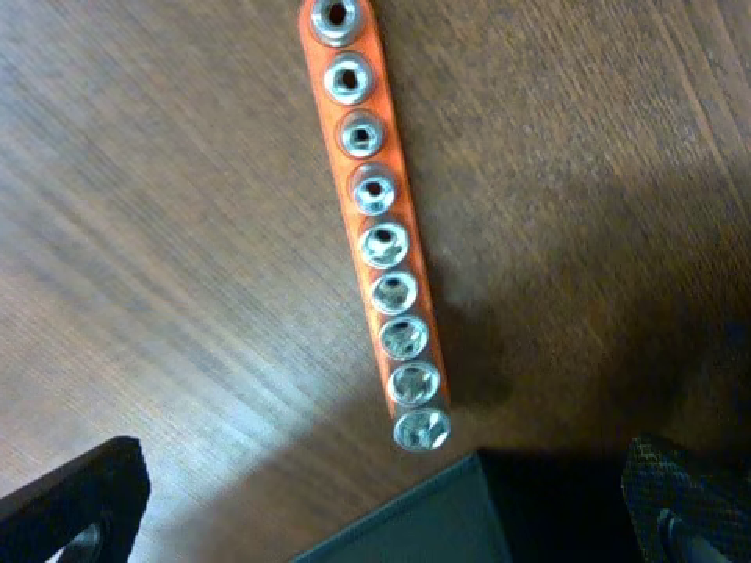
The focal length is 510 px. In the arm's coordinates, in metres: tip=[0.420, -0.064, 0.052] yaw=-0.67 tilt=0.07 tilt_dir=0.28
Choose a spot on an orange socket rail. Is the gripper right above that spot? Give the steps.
Orange socket rail: at (337, 24)
Spot straight below the gripper: (379, 348)
Error right in the image ≈ -0.009 m
Error up in the image ≈ 0.077 m
Image right, in the arm's axes = (cos(yaw), sin(yaw)) = (cos(-0.67), sin(-0.67)) = (0.784, -0.621)
Image up, in the arm's axes = (-sin(yaw), cos(yaw)) = (0.621, 0.784)
Move = error right × image right + error up × image up = -0.009 × (0.784, -0.621) + 0.077 × (0.621, 0.784) = (0.041, 0.066) m
Goal = tip + move = (0.420, -0.064) + (0.041, 0.066) = (0.461, 0.002) m
Distance to move = √(0.041² + 0.066²) = 0.078 m
Lined up (within 0.02 m)? 0.078 ≥ 0.02, so no
